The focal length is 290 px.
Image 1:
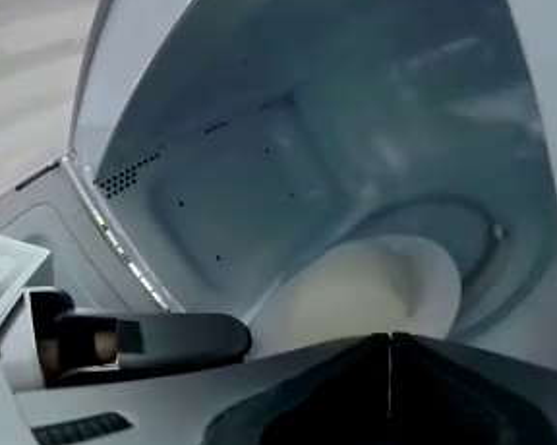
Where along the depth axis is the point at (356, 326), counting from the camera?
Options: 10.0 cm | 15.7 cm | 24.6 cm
15.7 cm
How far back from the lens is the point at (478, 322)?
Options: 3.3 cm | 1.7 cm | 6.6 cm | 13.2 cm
13.2 cm
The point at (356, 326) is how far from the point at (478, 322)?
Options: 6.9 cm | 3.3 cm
6.9 cm
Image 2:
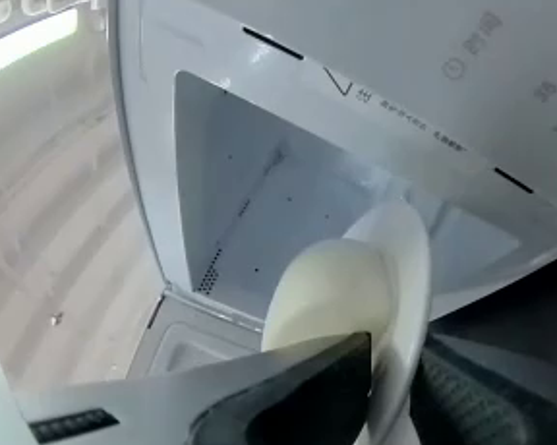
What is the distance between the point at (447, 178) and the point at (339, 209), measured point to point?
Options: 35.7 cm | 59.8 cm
35.7 cm
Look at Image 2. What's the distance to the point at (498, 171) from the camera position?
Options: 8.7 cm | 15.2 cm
8.7 cm
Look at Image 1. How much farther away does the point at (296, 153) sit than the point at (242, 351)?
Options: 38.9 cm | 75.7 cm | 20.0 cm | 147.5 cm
20.0 cm
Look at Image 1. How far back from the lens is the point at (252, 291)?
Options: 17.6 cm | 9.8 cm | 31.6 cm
31.6 cm
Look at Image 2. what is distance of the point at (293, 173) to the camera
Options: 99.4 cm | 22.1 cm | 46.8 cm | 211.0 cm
46.8 cm
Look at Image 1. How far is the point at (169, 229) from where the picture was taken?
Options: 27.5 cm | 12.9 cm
27.5 cm
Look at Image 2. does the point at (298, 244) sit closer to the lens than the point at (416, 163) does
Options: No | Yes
No
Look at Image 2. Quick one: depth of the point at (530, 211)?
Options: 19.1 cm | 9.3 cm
9.3 cm
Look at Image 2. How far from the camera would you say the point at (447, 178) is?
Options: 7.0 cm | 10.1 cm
10.1 cm
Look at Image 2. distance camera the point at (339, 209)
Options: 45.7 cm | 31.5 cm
45.7 cm
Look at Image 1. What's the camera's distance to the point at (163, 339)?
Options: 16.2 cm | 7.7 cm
16.2 cm
